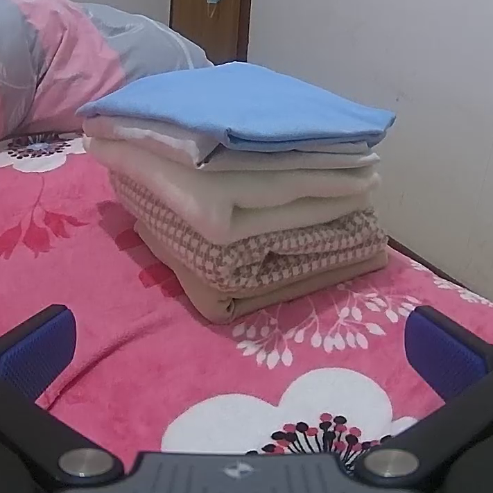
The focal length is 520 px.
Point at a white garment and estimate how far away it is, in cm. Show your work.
Position in the image: (230, 206)
Edge pixels: (223, 245), (231, 171)
Size in the image = sqrt((231 - 223)**2 + (245 - 171)**2) = 74 px
True size ~ 6.6 cm
Distance from the camera = focal length * true size / size in the image = 520 * 6.6 / 74 = 46.4 cm
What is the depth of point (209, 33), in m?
2.443
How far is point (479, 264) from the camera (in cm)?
135.8
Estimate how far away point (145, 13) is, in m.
2.817
